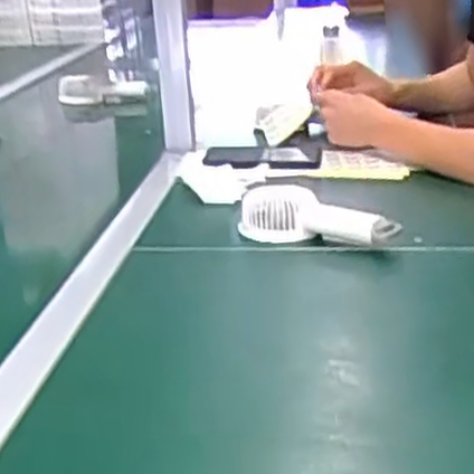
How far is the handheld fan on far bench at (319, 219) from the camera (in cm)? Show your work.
Edges: (238, 222), (401, 227)
Real size ≈ 17.2 cm
Apparent size = √((401 - 238)² + (227 - 222)²) = 163 px
Focal length ≈ 860 px
Depth = focal length · real size / apparent size = 860 · 17.2 / 163 = 90.7 cm
